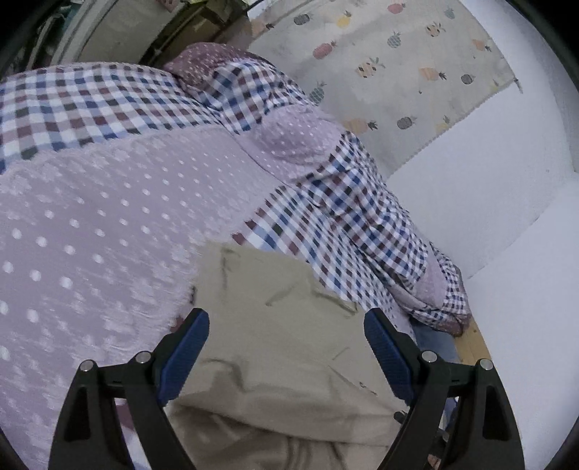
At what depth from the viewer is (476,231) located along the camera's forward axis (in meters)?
1.11

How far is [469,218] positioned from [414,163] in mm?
573

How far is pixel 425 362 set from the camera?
63 mm

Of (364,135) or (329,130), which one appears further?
(364,135)

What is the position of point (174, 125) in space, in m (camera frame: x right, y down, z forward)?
(-0.222, -0.253, 0.357)

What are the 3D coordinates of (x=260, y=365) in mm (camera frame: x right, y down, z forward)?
(-27, 124, 219)

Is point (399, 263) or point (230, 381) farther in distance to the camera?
point (399, 263)

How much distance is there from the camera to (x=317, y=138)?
61.7cm

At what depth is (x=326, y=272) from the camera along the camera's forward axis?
1.676ft

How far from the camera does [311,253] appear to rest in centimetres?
49.1

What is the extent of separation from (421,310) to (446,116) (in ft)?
3.52

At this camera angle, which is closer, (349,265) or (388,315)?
(349,265)

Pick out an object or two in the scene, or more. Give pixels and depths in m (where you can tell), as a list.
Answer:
- pineapple-print mat (391, 72)
- beige garment (275, 347): 0.257 m
- checked quilt (326, 203): 0.702 m

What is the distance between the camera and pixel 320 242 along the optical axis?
0.56m

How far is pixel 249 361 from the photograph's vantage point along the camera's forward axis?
214 mm

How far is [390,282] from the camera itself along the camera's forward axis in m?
0.82

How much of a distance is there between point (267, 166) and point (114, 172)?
0.45 meters

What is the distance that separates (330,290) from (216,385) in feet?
1.14
